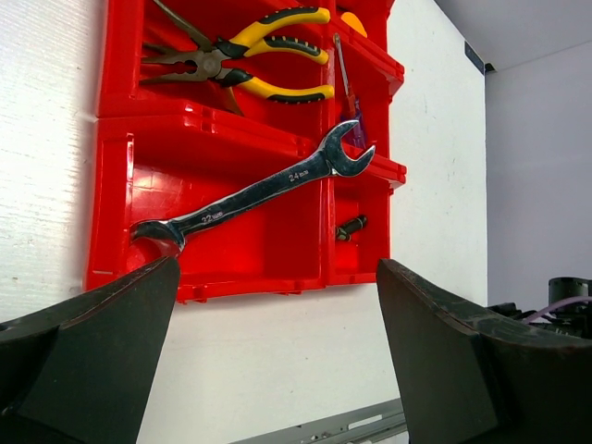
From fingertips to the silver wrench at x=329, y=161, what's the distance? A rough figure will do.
18 cm.
